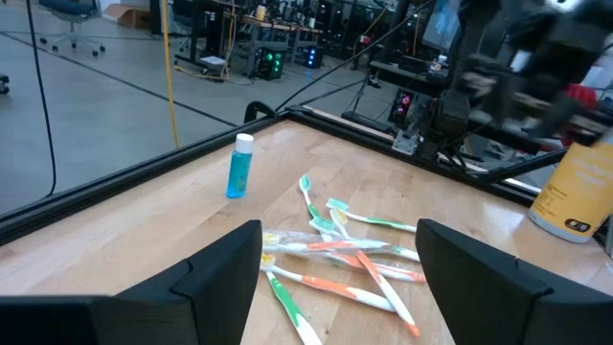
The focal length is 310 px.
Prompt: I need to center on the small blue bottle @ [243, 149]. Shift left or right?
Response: left

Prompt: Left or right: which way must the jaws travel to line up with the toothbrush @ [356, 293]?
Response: right

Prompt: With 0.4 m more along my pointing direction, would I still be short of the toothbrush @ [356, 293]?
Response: no

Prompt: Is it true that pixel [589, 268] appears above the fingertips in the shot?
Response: no

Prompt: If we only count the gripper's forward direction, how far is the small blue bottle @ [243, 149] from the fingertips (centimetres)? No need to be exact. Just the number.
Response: 31

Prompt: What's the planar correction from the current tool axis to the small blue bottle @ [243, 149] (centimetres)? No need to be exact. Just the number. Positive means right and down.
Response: (-10, 5)

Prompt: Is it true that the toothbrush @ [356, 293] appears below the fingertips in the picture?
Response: yes

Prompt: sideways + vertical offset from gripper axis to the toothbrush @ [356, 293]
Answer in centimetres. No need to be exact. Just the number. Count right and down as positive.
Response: (4, 17)

